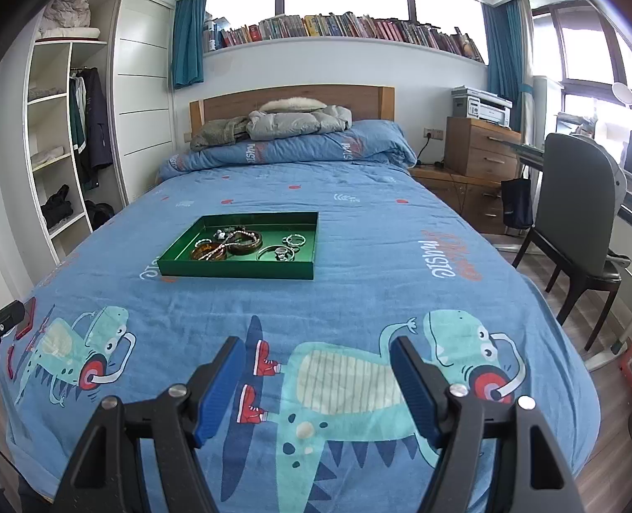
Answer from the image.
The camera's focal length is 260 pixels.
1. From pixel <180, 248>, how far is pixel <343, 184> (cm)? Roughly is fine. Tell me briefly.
A string stretched from pixel <180, 248> to pixel <343, 184> would measure 64 cm.
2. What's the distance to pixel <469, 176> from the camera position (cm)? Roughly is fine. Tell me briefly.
The z-distance from the camera to pixel <469, 176> is 148 cm.
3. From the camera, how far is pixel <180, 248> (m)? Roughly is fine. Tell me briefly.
The distance between the lens and pixel <180, 248> is 0.50 m.
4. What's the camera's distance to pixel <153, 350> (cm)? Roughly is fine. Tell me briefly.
In camera coordinates, pixel <153, 350> has a depth of 29 cm.
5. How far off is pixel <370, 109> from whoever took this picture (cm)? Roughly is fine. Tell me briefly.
Pixel <370, 109> lies at roughly 161 cm from the camera.
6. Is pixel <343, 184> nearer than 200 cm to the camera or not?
Yes.
